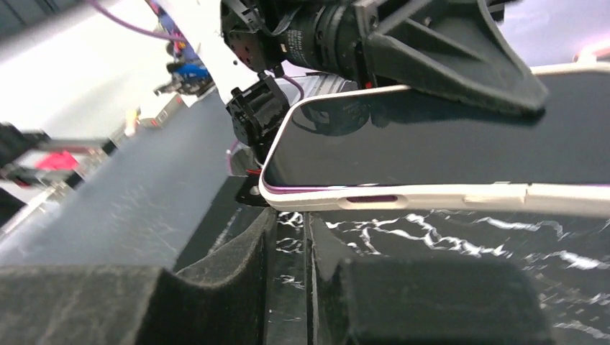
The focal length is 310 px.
How far do the fingertips need to slide left or right to match up with the phone case near (564, 199) (cm)? Roughly is fine. Answer: Right 9 centimetres.
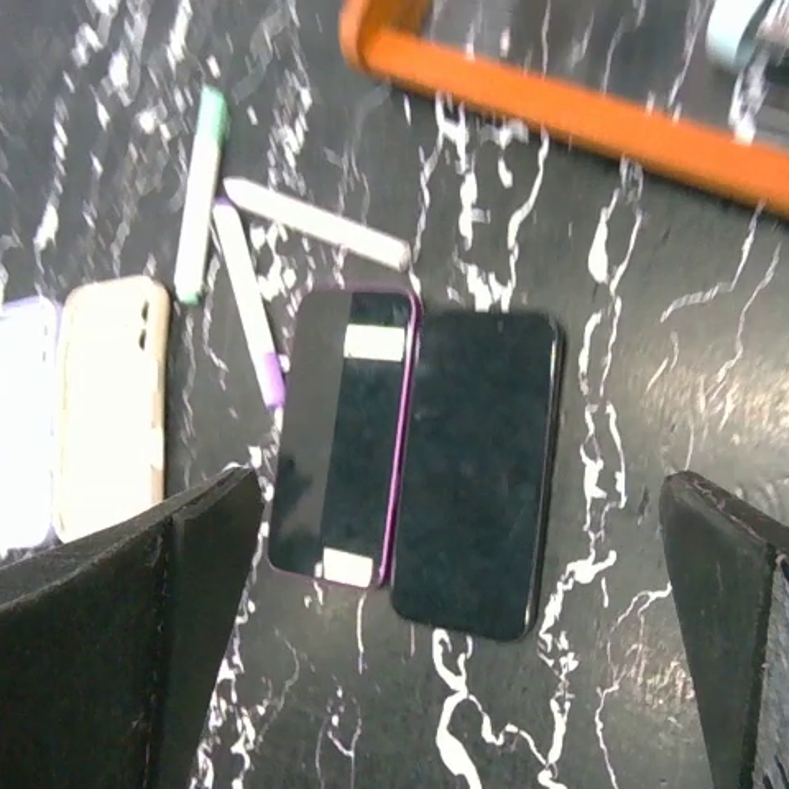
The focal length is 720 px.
How far do the fingertips need to slide left or right to match up with the phone case near (12, 398) (cm)? Roughly is fine. Answer: Left 30 centimetres.
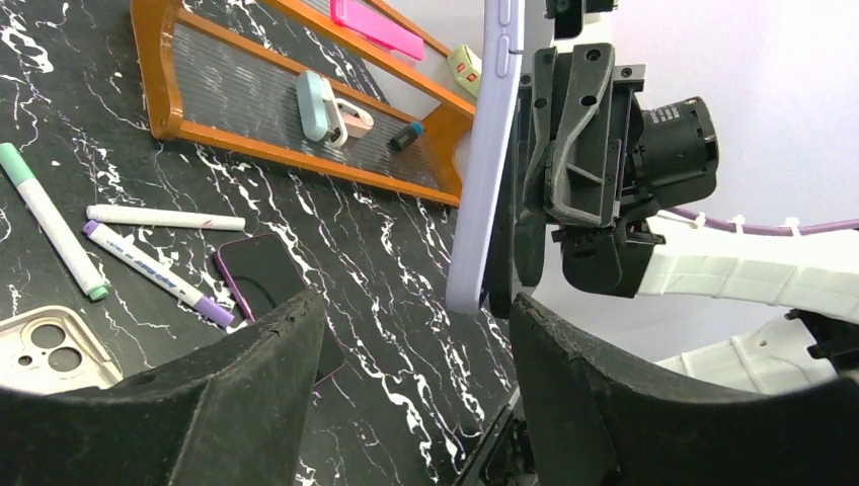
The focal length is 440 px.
How far do the fingertips need to slide left or right to match up with the purple marker near (99, 233) (cm)? Roughly is fine. Answer: Left 23 centimetres.
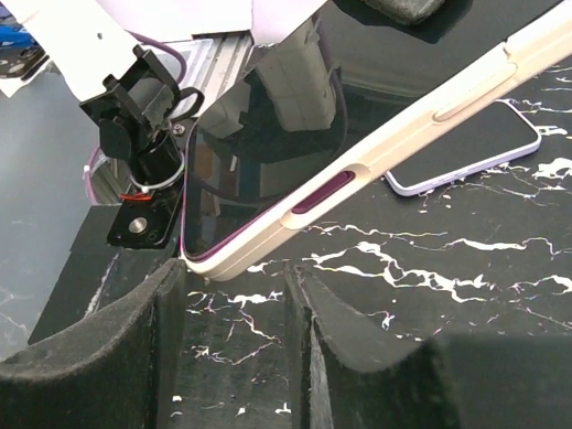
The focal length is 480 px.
How far do the fingertips need to slide left or right to match up with the phone case near (453, 106) (cm)? Roughly is fine. Answer: Right 5 centimetres.
